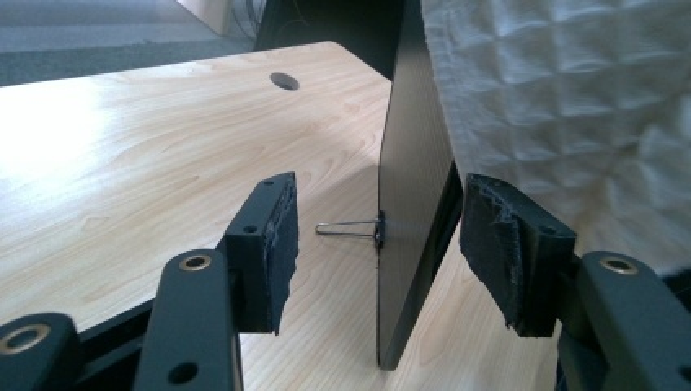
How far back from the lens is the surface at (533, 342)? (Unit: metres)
0.391
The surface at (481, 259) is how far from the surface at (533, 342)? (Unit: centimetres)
37.4
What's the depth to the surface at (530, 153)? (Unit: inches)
4.7
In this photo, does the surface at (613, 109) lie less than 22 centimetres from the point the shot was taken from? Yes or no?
Yes
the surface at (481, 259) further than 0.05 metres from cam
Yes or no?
Yes
